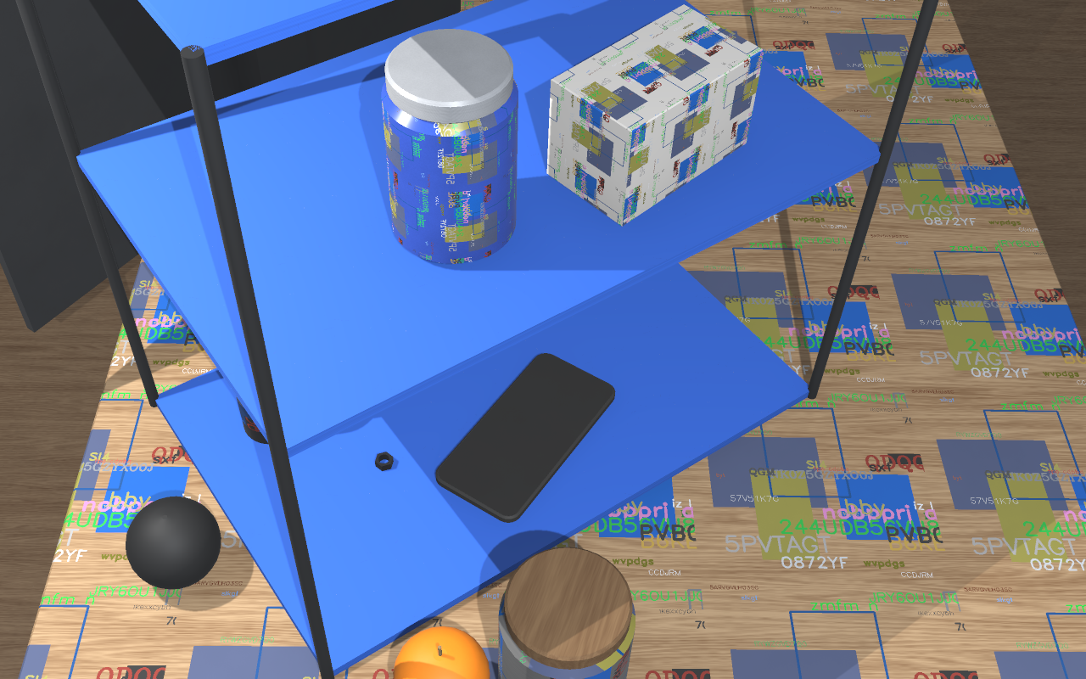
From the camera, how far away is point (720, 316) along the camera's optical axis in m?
1.101

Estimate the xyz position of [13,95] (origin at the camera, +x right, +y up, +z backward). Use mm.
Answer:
(-356, 164, -832)

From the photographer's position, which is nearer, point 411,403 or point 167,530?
point 167,530

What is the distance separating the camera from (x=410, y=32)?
931 millimetres

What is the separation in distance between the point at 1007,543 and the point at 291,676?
0.550 m

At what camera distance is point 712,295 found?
1.118 meters

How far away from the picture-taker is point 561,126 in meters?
0.788

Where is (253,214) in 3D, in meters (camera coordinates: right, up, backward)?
(-0.186, 0.080, -0.794)

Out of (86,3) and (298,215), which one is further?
(86,3)

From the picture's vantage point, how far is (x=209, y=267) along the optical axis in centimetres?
76.1

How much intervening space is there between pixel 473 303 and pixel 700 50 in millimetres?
222

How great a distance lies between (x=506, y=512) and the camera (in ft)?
3.108

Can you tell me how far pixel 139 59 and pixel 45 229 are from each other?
0.469ft

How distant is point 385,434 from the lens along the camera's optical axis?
3.293 ft

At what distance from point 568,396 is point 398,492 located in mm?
162

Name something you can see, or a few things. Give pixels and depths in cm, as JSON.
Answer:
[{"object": "box", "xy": [652, 112], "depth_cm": 75.1}]

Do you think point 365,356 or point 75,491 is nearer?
point 365,356

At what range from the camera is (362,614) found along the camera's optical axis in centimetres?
89.5
